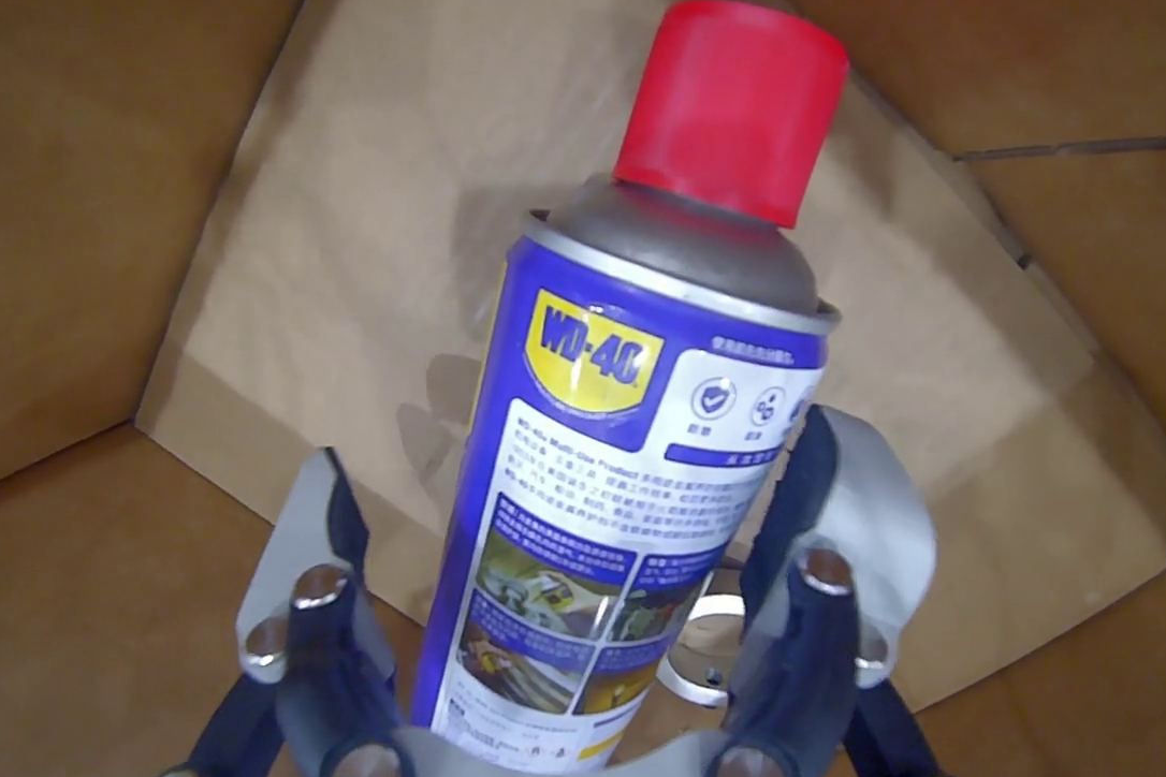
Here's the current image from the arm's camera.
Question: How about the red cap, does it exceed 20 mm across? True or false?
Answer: True

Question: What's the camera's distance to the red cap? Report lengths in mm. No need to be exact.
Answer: 74 mm

